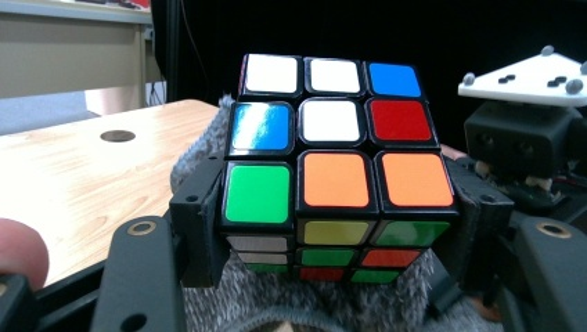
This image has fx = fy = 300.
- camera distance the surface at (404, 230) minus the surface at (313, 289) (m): -0.058
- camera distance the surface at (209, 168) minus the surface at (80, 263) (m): -0.160
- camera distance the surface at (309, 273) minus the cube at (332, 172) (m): 0.028
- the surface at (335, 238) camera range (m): 0.082
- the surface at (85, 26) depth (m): 1.381
